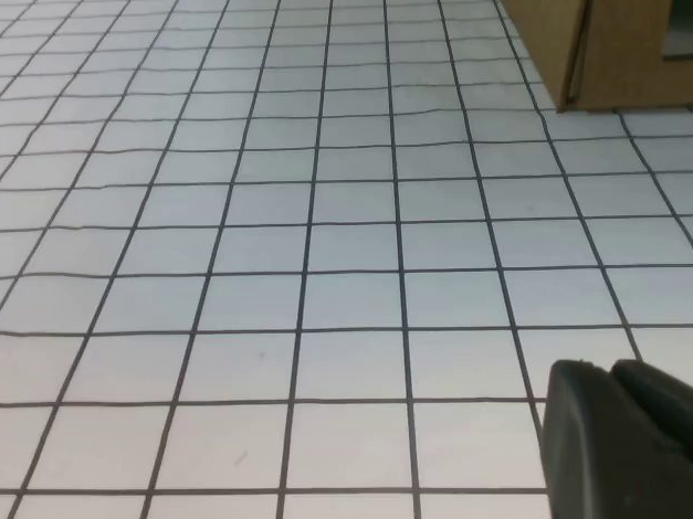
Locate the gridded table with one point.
(325, 272)

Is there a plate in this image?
nope

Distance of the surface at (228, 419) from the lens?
Close to 26.9 cm.

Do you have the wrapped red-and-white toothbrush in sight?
nope

